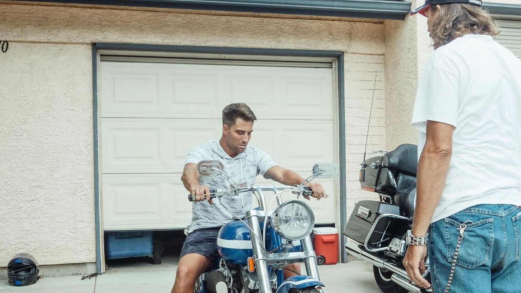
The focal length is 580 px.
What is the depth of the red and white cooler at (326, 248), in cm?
452.0
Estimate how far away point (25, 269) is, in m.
5.15
